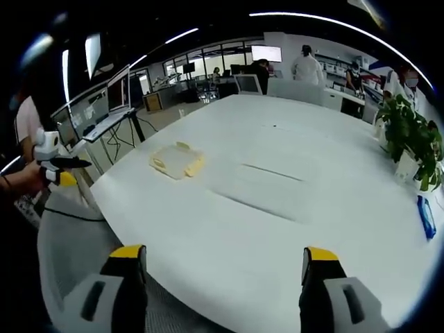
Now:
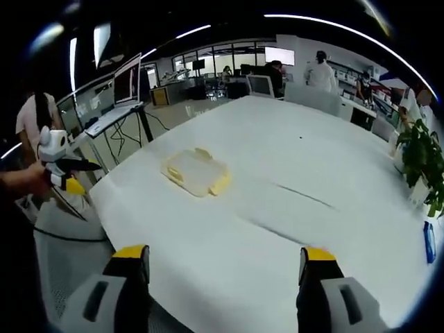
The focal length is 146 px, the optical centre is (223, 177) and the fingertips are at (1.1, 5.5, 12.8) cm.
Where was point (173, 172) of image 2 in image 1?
[157, 162]
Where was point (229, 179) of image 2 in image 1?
[203, 162]
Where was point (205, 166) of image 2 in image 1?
[183, 155]
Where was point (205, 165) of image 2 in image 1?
[183, 154]
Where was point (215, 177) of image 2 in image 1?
[191, 162]
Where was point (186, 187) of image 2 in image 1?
[167, 173]
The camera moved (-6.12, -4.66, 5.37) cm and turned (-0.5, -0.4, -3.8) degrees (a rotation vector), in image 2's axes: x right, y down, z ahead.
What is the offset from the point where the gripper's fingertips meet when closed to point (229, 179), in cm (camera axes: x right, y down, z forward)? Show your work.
Same point in image 1: (203, 162)
Lens distortion: small
Corrected for the turn = (203, 162) rotated by (0.5, 0.4, 3.8) degrees = (205, 159)
Shift in x = 205 - 229 = -24 px
Pixels from centre = 205 - 223 = -18 px
Depth = (focal length · move right - pixels from centre · move ahead) / shift = (146 · (-6.12) - (-18) · 5.37) / (-24) = (-893.52 - (-96.66)) / (-24) = -796.86 / (-24) = 33.2 cm
Right of the camera ≈ 1.4 cm
Down from the camera ≈ 0.3 cm
From the fingertips = (right, down, depth) - fingertips = (1.4, 0.3, 33.2) - (1.1, 5.5, 12.8) = (0.3, -5.2, 20.4) cm
Between the fingers? no
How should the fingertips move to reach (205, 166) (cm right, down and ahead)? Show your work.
Same point in image 1: (183, 155)
Lens distortion: small
Corrected for the turn = (183, 155) rotated by (0.5, 0.4, 3.8) degrees = (186, 151)
Shift in x = 186 - 205 = -19 px
Pixels from centre = 186 - 223 = -37 px
Depth = (focal length · move right - pixels from centre · move ahead) / shift = (146 · (-6.12) - (-37) · 5.37) / (-19) = (-893.52 - (-198.69)) / (-19) = -694.83 / (-19) = 36.6 cm
Right of the camera ≈ -4.6 cm
Down from the camera ≈ -2.9 cm
From the fingertips = (right, down, depth) - fingertips = (-4.6, -2.9, 36.6) - (1.1, 5.5, 12.8) = (-5.7, -8.4, 23.8) cm
Between the fingers? no
